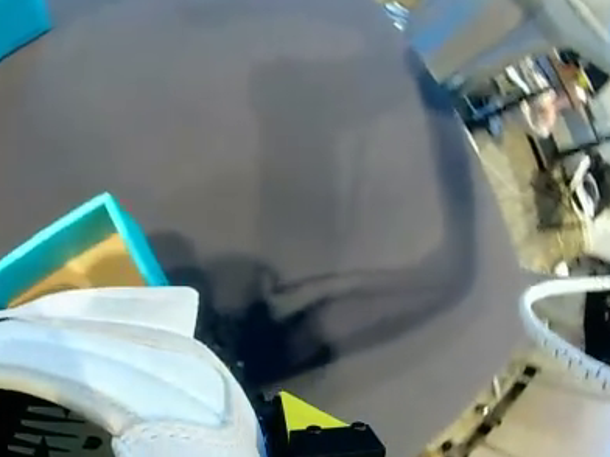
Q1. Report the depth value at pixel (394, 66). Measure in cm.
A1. Looks like 58.7 cm.

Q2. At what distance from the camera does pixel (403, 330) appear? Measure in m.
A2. 0.507 m, roughly.

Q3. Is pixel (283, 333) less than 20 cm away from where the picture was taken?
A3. no

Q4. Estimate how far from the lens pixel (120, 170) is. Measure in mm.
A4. 387 mm or so.

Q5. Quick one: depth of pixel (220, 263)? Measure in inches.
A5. Roughly 16.4 in.

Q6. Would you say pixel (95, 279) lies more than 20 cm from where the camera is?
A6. yes

